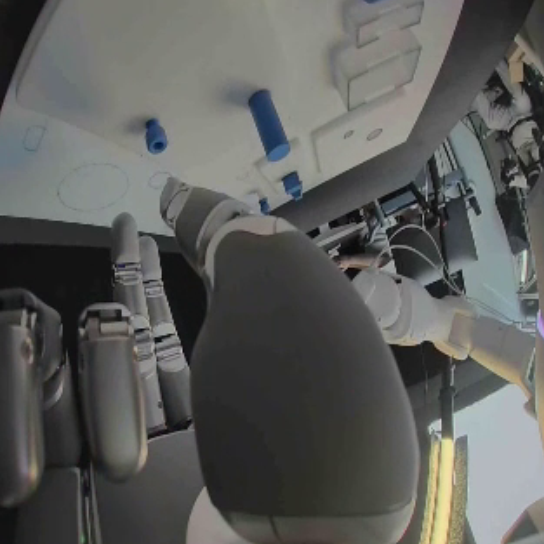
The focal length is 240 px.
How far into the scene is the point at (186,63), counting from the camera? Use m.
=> 0.109
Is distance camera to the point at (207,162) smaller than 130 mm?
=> no
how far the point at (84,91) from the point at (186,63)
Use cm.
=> 5.9
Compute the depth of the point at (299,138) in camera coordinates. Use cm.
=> 24.1
